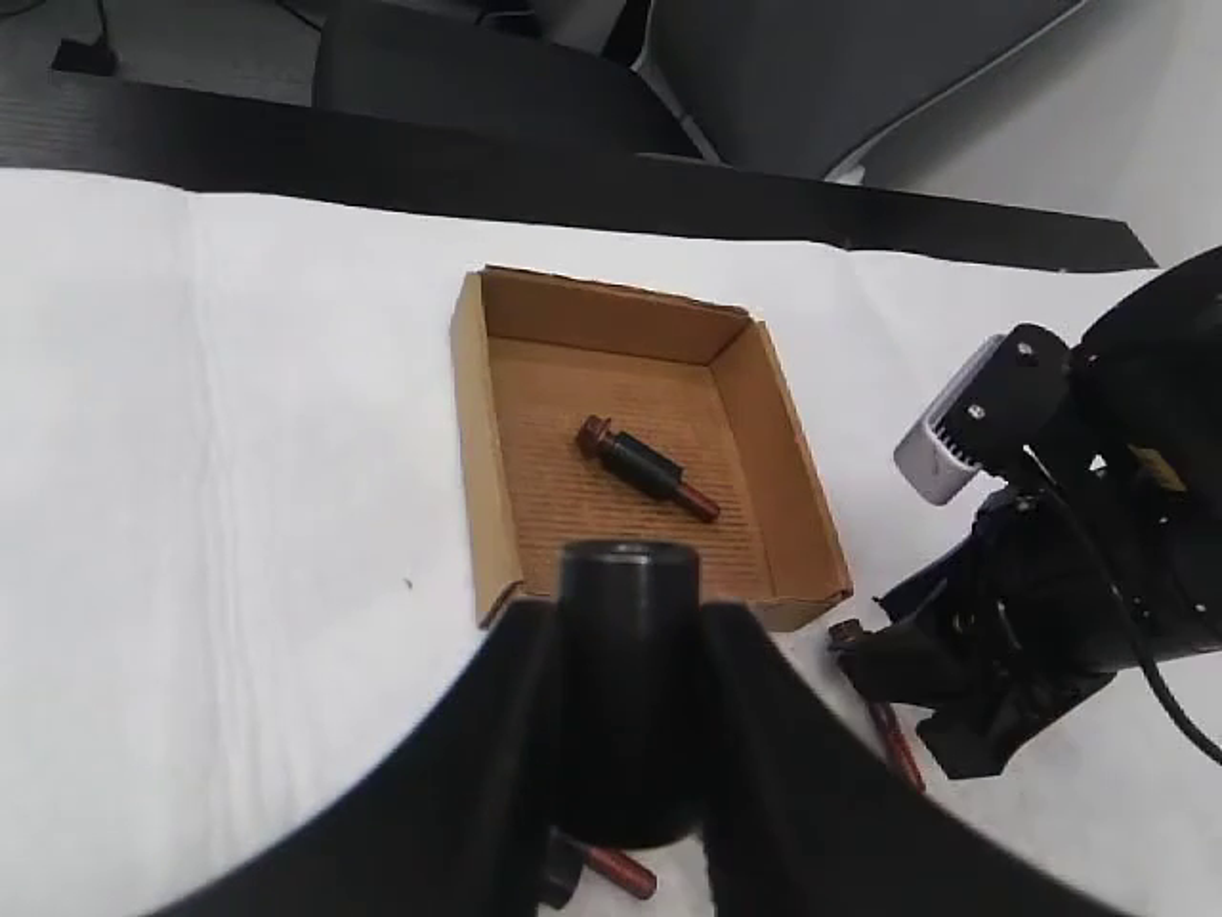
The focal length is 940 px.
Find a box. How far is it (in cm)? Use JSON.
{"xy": [480, 461], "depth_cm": 37.5}
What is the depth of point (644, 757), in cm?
10.8
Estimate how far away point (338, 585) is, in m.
0.351
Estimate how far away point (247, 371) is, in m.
0.388
